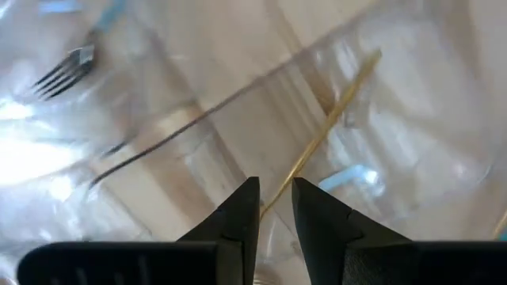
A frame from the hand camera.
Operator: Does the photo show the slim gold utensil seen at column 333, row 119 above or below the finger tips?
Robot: In the photo, the slim gold utensil seen at column 333, row 119 is above the finger tips.
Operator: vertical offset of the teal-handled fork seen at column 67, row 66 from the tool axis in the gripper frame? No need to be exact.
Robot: Around 4cm up, I think.
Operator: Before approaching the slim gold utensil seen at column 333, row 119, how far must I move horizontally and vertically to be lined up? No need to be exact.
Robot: 5cm right and 0cm up to line up with the slim gold utensil seen at column 333, row 119.
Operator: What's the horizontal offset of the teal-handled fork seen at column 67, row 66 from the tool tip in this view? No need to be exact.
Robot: About 19cm left.
